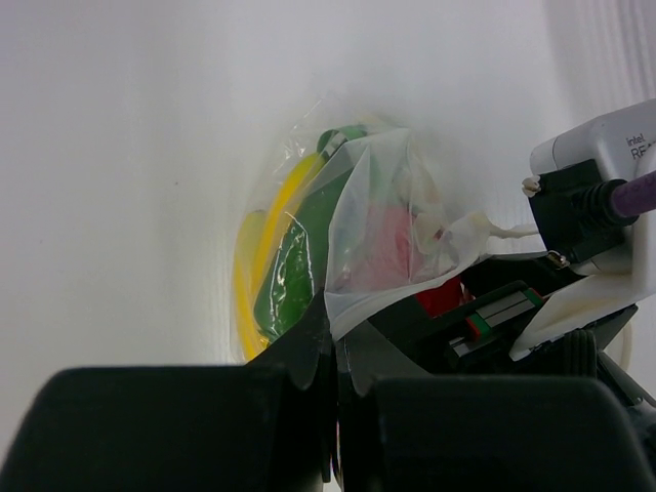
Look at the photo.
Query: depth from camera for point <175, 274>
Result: 336 mm
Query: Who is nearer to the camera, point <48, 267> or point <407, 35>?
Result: Point <407, 35>
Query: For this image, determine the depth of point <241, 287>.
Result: 318 mm
